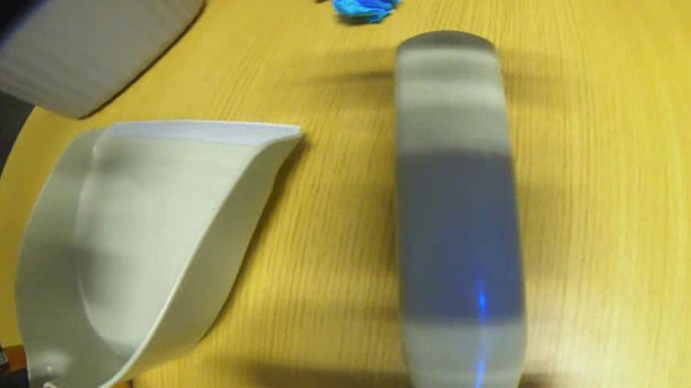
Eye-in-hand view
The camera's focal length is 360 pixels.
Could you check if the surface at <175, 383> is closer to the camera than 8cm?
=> no
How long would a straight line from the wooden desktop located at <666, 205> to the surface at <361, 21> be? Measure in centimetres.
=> 21.4
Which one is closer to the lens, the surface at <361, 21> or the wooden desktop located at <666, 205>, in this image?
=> wooden desktop located at <666, 205>
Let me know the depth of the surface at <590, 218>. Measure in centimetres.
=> 13.1
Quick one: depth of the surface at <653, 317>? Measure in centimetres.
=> 10.5
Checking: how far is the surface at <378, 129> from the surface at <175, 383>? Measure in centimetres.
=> 19.4
